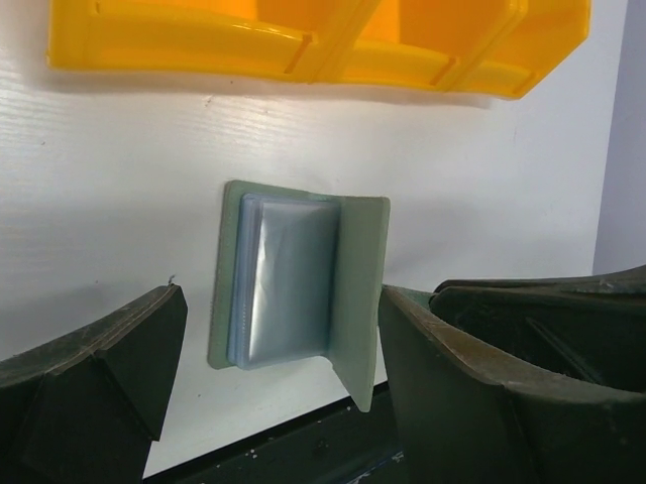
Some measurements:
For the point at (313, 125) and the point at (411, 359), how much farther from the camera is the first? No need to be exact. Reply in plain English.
Looks like 16 cm.
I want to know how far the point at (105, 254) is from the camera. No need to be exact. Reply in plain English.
It's roughly 19 cm from the lens.
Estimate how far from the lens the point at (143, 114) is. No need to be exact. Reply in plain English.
I'd say 20 cm.
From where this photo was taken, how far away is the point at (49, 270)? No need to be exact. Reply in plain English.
It's roughly 18 cm from the lens.
